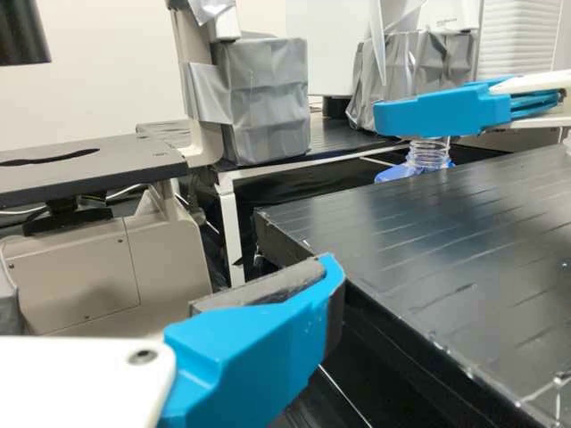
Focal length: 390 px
* **the black bench at (x=446, y=259) z-depth (cm):** 18.7
* **the point at (x=322, y=73) observed depth (cm):** 65.5
* **the point at (x=482, y=341)/the point at (x=122, y=120) closer to camera:** point at (x=482, y=341)
